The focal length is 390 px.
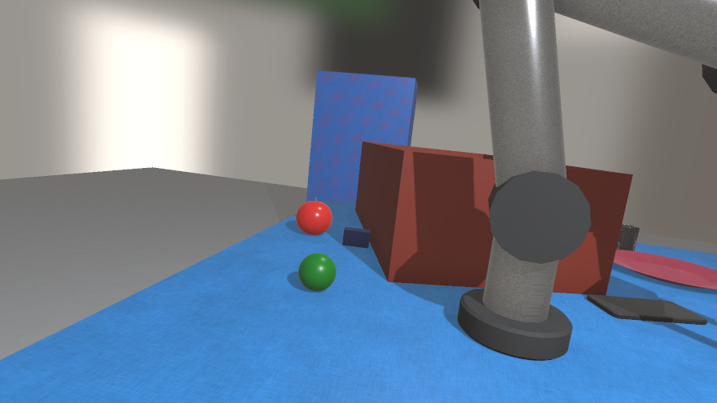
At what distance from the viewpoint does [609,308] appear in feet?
2.018

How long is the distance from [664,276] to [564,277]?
0.351 meters

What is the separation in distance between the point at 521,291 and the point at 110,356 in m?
0.449

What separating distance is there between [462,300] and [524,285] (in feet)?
0.286

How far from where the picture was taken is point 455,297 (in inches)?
24.22

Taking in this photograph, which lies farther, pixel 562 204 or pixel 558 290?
pixel 558 290

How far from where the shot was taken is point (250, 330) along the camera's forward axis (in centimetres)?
45.0

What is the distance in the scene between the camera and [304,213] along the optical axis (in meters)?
0.856

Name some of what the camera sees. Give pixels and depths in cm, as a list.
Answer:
- phone (646, 309): 62.5 cm
- ball (317, 272): 55.2 cm
- block (356, 237): 83.0 cm
- plate (667, 269): 91.0 cm

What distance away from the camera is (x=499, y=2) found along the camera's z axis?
0.437 meters

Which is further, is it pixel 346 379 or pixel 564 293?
pixel 564 293

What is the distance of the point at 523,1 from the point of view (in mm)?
425

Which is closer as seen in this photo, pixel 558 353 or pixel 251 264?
pixel 558 353

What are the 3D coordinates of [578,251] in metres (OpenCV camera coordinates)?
(0.385, 0.087, 0.674)

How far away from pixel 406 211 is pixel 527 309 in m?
0.236

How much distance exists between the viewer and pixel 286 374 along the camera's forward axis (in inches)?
14.83

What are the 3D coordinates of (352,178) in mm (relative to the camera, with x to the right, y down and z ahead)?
(-35, -131, 2225)

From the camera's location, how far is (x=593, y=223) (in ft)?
2.189
